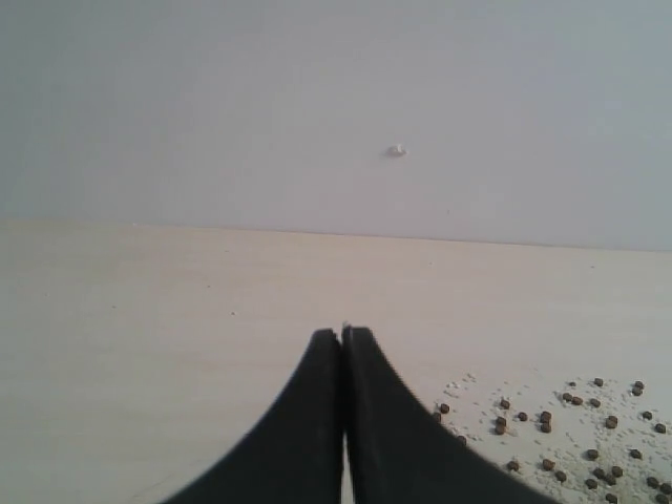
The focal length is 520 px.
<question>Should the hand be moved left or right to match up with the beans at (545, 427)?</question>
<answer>right</answer>
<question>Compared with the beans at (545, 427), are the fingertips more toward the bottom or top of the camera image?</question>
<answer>top</answer>
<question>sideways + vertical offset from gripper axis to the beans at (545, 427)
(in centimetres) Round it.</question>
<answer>16 centimetres right and 22 centimetres down</answer>
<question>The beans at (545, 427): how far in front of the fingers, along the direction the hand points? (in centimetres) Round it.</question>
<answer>about 23 centimetres</answer>
